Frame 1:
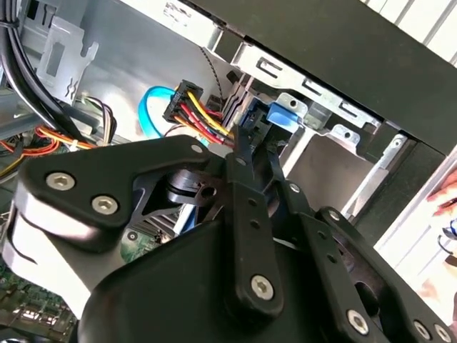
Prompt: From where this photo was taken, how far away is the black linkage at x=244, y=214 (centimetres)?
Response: 8.5 cm

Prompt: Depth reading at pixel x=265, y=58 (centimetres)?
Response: 13.0 cm

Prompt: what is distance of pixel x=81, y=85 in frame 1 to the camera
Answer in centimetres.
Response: 28.9 cm

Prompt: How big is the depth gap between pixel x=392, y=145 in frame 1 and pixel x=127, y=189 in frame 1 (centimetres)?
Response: 7.2 cm

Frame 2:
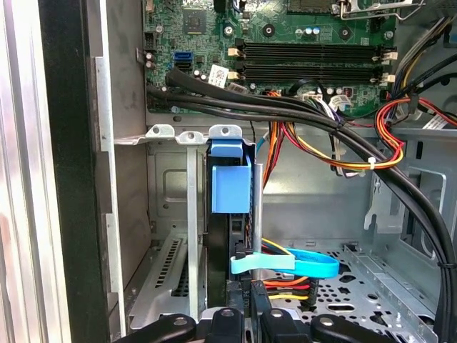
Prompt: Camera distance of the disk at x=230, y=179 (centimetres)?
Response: 15.4 cm

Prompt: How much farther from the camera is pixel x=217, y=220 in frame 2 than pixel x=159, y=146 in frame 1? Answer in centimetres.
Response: 6.0 cm

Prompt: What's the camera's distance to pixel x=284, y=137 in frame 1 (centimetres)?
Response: 16.2 cm

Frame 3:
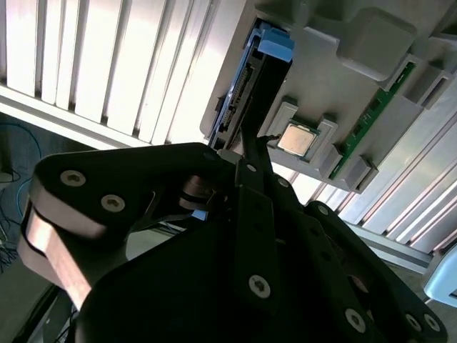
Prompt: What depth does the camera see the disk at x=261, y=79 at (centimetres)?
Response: 14.6 cm

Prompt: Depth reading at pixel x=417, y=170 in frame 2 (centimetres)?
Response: 24.4 cm

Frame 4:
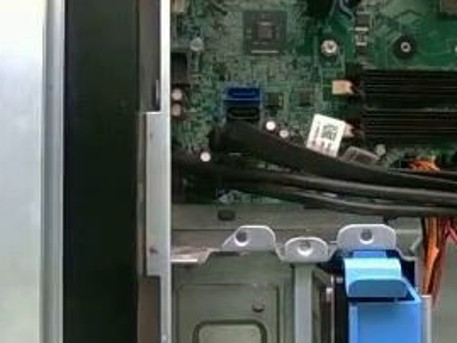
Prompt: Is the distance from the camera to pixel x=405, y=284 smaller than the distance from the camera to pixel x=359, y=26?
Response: yes

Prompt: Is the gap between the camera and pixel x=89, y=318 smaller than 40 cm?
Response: yes

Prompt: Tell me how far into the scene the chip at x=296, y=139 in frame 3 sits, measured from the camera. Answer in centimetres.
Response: 30.5 cm

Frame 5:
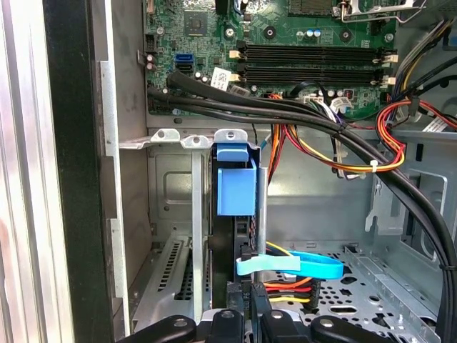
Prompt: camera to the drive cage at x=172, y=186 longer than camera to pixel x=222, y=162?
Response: yes

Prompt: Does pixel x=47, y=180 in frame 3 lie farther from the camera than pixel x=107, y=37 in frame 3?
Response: no

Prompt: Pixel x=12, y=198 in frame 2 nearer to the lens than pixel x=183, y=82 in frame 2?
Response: no

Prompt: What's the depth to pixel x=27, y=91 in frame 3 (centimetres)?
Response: 32.3 cm

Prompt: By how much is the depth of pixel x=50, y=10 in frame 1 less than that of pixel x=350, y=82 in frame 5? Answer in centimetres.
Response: 5.5 cm

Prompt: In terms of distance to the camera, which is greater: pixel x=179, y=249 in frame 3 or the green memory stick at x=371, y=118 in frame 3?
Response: the green memory stick at x=371, y=118 in frame 3

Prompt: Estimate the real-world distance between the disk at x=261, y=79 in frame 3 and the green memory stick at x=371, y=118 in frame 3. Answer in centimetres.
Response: 18.0 cm

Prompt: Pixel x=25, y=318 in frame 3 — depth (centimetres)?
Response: 102.9 cm

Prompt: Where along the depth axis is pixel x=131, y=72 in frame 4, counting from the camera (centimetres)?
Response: 18.3 cm

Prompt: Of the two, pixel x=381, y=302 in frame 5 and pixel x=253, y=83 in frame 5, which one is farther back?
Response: pixel x=253, y=83 in frame 5

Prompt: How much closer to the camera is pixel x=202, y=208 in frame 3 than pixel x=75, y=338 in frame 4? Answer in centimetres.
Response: 6.3 cm

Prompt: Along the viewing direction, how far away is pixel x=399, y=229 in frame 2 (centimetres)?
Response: 26.6 cm

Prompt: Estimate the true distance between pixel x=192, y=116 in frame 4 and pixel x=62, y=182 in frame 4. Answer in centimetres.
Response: 16.1 cm

